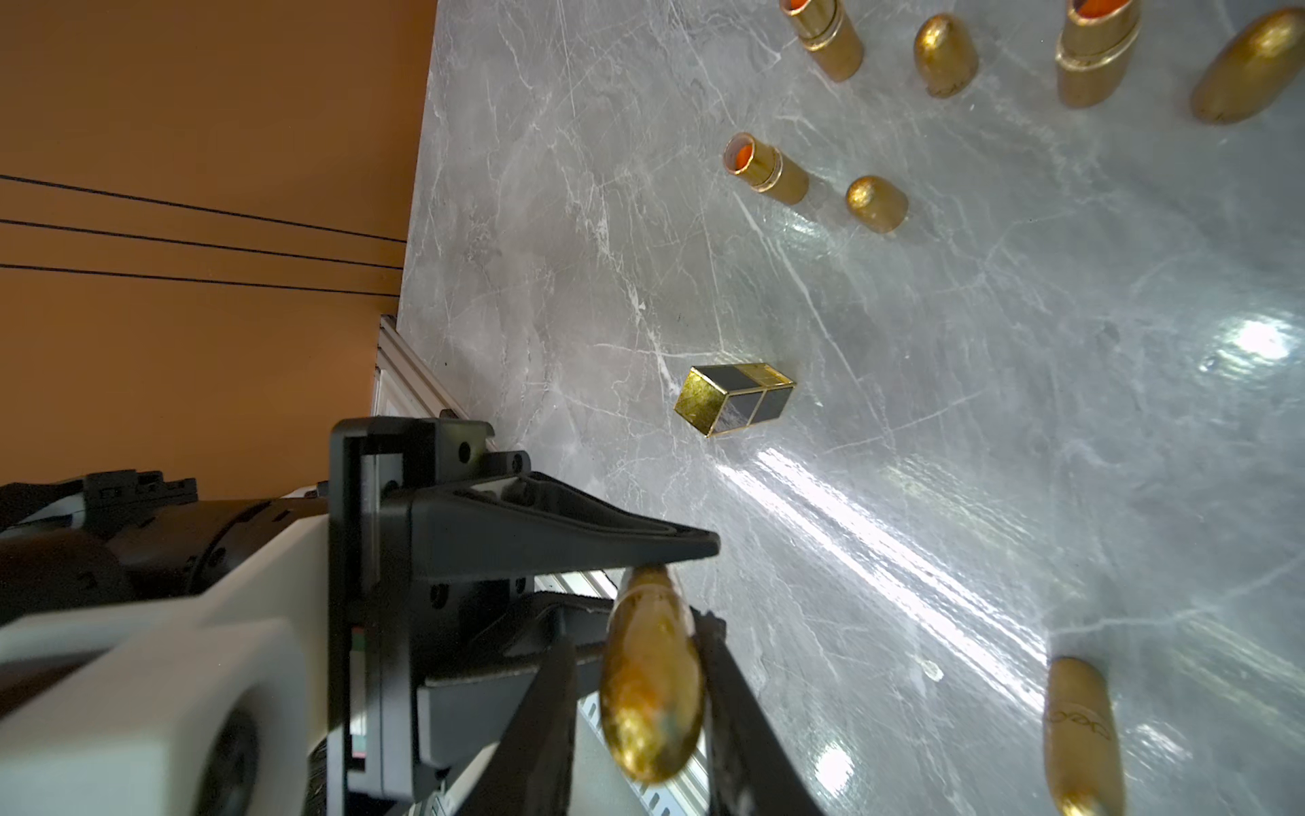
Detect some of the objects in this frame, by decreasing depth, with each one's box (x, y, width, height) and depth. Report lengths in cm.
black and gold box: [675, 363, 120, 74]; 20.4 cm
gold lipstick tube: [599, 565, 106, 218]; 7.6 cm

